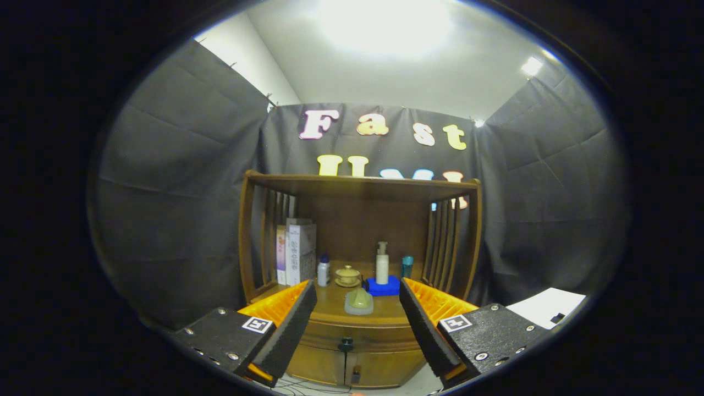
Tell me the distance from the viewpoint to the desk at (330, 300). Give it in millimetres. The depth of the desk at (330, 300) is 468 mm.
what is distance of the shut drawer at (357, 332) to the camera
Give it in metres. Along the camera's viewing axis, the shut drawer at (357, 332) is 0.324 m out.
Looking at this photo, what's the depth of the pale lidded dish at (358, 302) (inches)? From where the picture was taken, the pale lidded dish at (358, 302) is about 15.9 in away.
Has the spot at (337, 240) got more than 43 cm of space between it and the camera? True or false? True
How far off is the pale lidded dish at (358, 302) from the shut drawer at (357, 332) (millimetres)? The distance from the shut drawer at (357, 332) to the pale lidded dish at (358, 302) is 99 mm.
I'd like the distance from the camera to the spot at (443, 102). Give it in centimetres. From the viewpoint of this photo, the spot at (443, 102) is 188.9 cm away.
